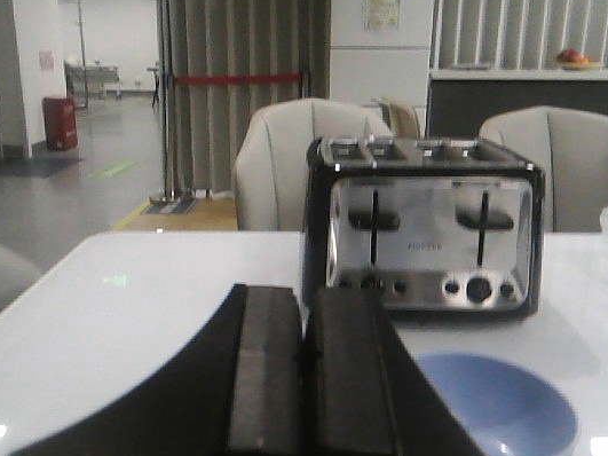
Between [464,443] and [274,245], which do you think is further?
[274,245]

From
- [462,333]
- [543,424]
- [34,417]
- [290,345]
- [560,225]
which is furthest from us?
[560,225]

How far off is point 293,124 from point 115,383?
3.857 feet

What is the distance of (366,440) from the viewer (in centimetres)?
7.3

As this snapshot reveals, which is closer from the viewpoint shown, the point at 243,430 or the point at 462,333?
the point at 243,430

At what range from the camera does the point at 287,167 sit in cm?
155.3

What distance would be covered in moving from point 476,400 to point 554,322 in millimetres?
233

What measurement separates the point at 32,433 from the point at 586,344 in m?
0.524

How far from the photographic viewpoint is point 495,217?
596mm

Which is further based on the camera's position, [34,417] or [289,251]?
[289,251]

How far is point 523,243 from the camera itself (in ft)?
1.988

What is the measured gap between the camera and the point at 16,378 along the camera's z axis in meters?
0.522

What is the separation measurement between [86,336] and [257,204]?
85.7 cm

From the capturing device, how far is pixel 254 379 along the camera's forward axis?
0.086m

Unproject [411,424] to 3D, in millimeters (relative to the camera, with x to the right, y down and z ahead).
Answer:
(14, 26, 77)

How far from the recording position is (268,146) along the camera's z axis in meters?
1.522

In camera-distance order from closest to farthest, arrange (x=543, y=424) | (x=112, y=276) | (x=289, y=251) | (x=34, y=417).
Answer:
1. (x=543, y=424)
2. (x=34, y=417)
3. (x=112, y=276)
4. (x=289, y=251)

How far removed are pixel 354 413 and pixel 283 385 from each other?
12 millimetres

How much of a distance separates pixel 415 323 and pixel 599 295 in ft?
0.844

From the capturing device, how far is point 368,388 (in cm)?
8.4

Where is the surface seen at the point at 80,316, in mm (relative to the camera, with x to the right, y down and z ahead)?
(-249, 99, 638)

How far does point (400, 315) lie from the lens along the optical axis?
618 mm

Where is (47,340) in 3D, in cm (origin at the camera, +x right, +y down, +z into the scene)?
(-26.2, 11.5, 58.7)
